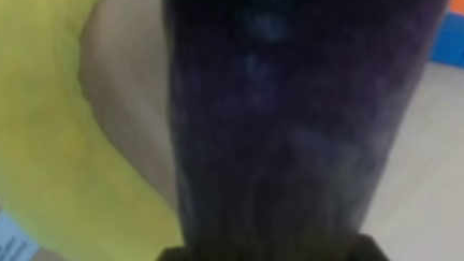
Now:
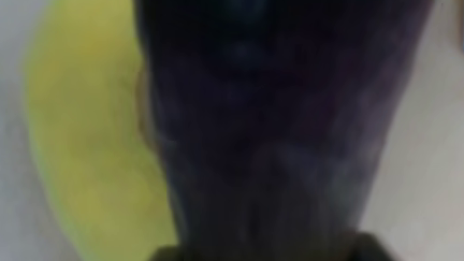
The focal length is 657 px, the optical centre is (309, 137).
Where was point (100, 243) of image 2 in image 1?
[21, 187]
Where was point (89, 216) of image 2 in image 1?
[14, 158]
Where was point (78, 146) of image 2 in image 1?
[13, 84]
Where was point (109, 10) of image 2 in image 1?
out of view
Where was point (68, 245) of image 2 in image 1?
out of view
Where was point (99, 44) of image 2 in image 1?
out of view
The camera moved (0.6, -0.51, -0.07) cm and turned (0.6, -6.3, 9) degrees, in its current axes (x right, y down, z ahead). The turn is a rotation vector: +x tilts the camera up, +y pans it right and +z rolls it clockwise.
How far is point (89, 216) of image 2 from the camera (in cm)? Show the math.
In image 1: (14, 158)
Lens distortion: small
Corrected for the turn = (14, 158) rotated by (-0.6, 6.3, -9) degrees = (104, 202)
Parallax in x = 104 - 89 = 15 px
Pixels from centre = 104 - 309 = -205 px
Depth = (focal length * move right - pixels from centre * move ahead) / parallax = (657 * 0.6 - (-205) * (-0.07)) / 15 = (394.2 - 14.35) / 15 = 379.85 / 15 = 25.3 cm
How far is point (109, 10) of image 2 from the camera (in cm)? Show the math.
In image 1: out of view, so can't triangulate
Depth by eye ≈ 26.8 cm
